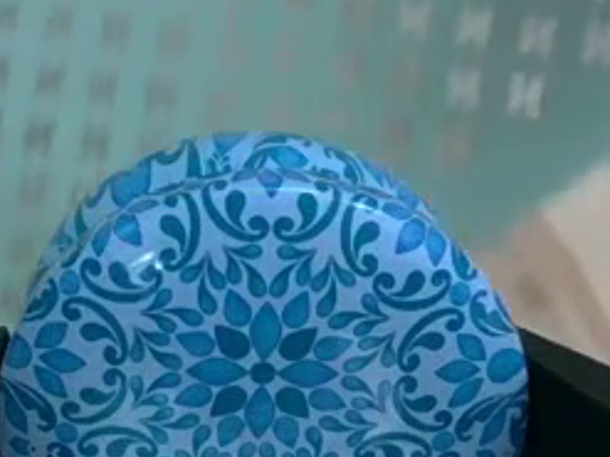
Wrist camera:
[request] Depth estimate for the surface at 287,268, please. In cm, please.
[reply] ~8 cm
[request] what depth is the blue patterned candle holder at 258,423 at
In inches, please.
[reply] ~3 in
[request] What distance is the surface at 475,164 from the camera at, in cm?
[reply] ~31 cm
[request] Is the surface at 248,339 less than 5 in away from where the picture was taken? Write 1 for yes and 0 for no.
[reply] 1
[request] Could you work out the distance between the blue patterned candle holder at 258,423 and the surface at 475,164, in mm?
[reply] ~232 mm
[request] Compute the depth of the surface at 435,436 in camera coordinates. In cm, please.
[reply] ~9 cm
